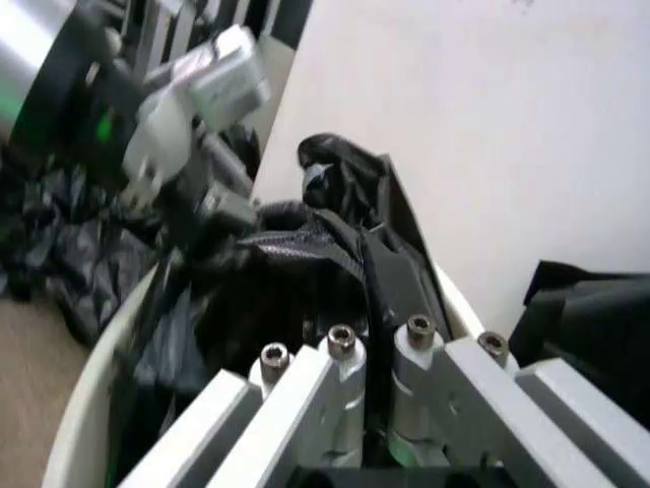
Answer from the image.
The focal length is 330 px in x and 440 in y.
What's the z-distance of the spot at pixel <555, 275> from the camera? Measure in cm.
37.5 cm
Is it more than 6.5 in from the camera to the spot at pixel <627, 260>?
yes
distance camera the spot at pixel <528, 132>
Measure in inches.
16.6 in
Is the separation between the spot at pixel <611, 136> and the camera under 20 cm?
no
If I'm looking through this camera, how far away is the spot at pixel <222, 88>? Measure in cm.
18.2 cm
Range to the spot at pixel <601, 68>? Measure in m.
0.372 m
